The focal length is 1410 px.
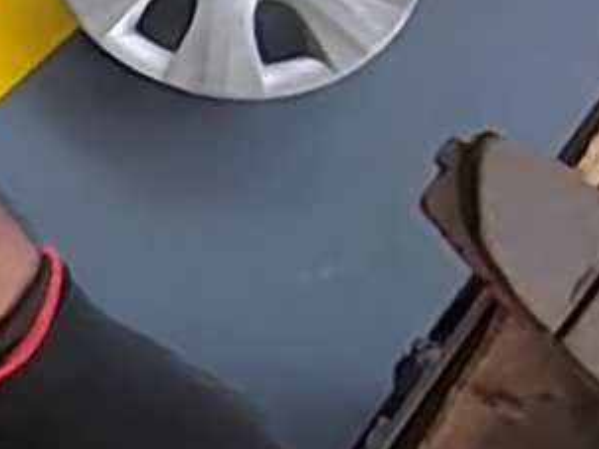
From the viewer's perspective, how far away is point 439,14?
5.144ft

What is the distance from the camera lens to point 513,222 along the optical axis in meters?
0.495

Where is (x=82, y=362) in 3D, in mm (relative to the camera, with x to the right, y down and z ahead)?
(-62, 40, 401)

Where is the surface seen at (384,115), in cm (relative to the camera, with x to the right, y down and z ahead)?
(8.7, -11.3, 147.1)

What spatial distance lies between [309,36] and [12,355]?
45.08 inches

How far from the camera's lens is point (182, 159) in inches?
57.55

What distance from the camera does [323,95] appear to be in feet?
4.812

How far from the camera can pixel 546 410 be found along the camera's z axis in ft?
1.761

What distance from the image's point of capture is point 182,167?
1.461m

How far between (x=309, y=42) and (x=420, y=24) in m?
0.140

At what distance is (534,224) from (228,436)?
0.148 m

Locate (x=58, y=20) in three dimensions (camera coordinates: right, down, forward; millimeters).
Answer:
(-251, -212, 1448)

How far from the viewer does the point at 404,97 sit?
1482 mm

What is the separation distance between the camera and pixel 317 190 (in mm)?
1453

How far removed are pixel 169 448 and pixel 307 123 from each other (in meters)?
1.065

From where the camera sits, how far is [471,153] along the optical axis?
0.492 meters

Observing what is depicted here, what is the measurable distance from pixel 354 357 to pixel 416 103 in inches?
10.62
